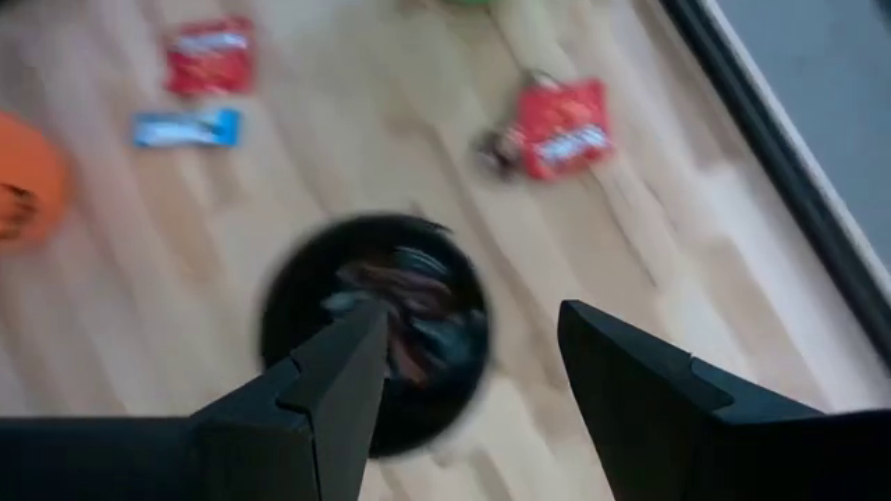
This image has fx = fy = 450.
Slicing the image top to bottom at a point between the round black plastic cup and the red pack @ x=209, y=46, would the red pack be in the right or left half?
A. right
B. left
B
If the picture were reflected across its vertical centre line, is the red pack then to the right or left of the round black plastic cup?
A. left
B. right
B
